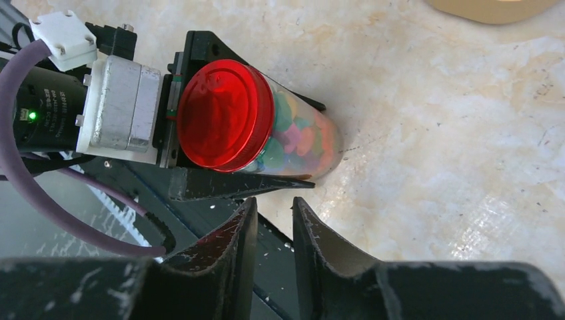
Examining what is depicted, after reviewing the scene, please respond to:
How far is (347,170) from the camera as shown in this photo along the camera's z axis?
0.26 meters

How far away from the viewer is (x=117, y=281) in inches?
1.25

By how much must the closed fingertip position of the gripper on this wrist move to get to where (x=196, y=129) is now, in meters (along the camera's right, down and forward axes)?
(-0.045, -0.039, 0.015)

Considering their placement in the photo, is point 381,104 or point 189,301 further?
point 381,104

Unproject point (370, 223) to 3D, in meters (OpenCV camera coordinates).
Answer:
(0.075, 0.053, 0.247)

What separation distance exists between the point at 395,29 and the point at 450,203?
14.8 centimetres

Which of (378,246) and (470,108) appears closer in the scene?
(470,108)

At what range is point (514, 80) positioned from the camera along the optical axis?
20.6 cm

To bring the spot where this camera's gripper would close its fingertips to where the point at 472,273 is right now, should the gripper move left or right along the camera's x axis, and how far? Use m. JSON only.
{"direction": "right", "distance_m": 0.026}

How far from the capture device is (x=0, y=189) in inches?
19.58

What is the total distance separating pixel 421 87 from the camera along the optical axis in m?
0.23

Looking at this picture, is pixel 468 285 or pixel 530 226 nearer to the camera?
pixel 468 285

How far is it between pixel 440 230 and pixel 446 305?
225 mm

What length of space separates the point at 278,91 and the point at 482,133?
6.29 inches

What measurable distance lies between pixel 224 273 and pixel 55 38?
0.418ft

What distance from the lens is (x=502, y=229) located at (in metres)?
0.21

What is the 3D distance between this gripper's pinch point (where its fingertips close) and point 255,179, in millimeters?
72

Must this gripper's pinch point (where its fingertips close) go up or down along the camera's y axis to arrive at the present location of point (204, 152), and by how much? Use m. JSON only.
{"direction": "up", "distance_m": 0.026}

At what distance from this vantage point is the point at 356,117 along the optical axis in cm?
25.2

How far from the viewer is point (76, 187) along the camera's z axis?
0.41 m

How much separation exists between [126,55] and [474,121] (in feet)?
0.77

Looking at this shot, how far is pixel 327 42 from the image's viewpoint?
0.864 ft

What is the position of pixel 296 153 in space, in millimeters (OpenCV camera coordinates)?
(9, -6, 193)

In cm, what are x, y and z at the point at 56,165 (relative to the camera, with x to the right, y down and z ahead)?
(-17.0, 0.2, 21.5)

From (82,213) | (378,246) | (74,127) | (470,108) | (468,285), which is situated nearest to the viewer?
(468,285)

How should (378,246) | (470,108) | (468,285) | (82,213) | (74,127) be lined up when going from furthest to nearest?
1. (82,213)
2. (378,246)
3. (470,108)
4. (74,127)
5. (468,285)

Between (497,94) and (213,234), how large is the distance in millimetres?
227
